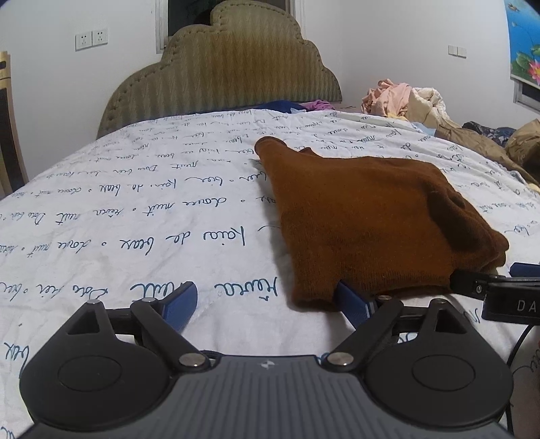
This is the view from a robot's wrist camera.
Q1. which is nearer, pixel (171,36) or pixel (200,175)
A1. pixel (200,175)

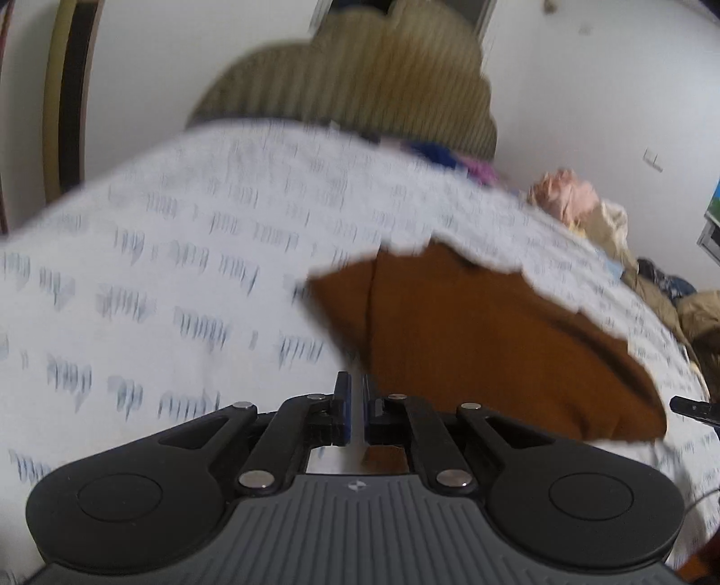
Q2. which is nearer, pixel (459,53) or pixel (246,341)
A2. pixel (246,341)

